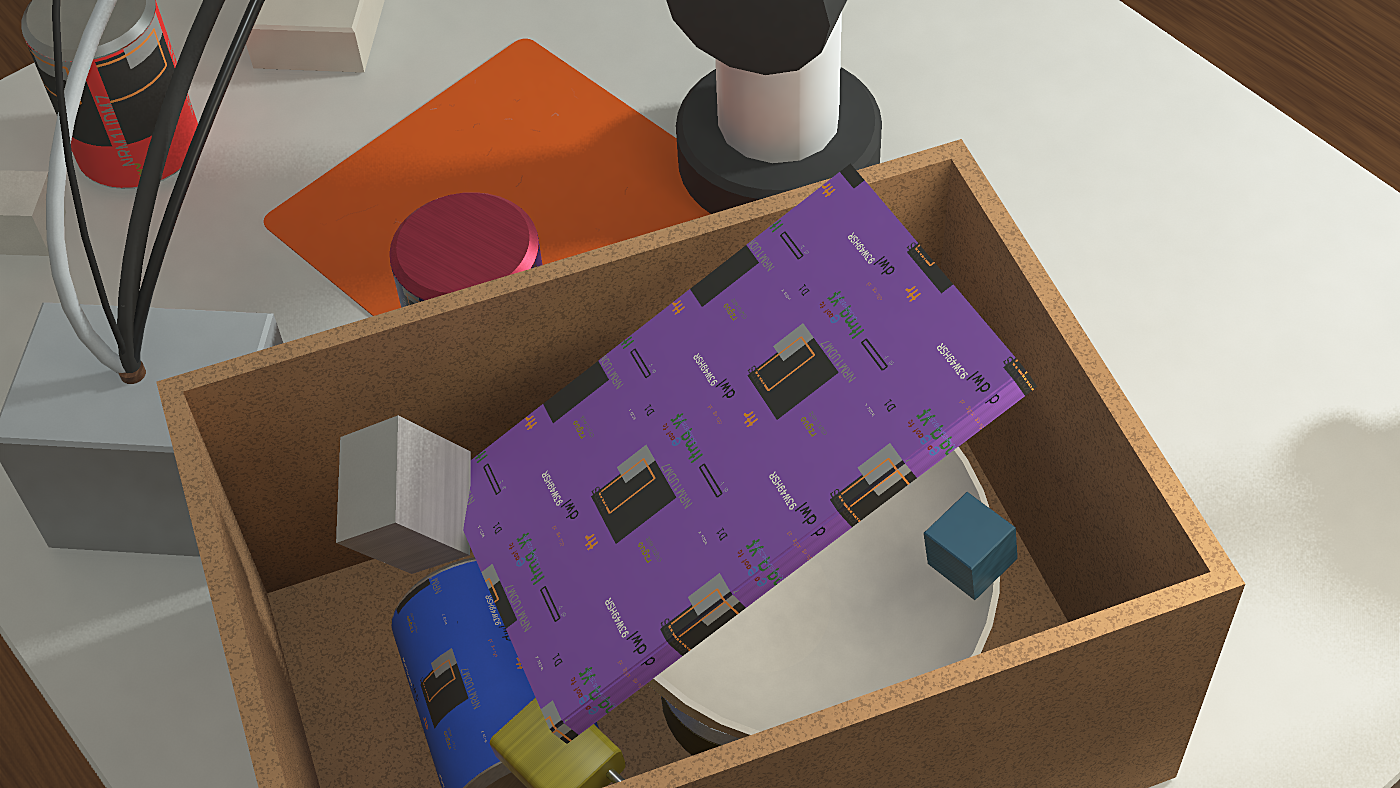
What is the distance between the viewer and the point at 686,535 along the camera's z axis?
755 millimetres

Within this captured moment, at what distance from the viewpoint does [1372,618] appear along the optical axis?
936 mm

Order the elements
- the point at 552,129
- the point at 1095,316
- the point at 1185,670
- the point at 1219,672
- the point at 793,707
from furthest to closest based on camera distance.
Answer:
the point at 552,129, the point at 1095,316, the point at 1219,672, the point at 793,707, the point at 1185,670

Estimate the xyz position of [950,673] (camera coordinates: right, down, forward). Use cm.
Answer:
(9.5, 10.6, 73.4)

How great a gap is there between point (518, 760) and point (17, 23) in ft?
6.111

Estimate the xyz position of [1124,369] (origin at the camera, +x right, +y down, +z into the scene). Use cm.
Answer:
(22.6, -1.3, 103.2)

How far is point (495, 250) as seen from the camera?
951 mm

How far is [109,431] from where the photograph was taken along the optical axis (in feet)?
2.993

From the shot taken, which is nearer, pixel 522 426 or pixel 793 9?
pixel 522 426

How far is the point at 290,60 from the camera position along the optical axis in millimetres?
1186

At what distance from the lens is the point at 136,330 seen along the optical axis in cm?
91.6

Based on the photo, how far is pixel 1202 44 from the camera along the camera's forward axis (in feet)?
7.494

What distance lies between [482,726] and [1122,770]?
28.3cm

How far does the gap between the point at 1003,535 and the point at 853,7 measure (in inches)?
19.26

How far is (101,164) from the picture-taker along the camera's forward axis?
3.673 feet

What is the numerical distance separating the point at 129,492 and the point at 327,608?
4.36 inches

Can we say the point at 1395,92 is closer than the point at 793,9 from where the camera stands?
No
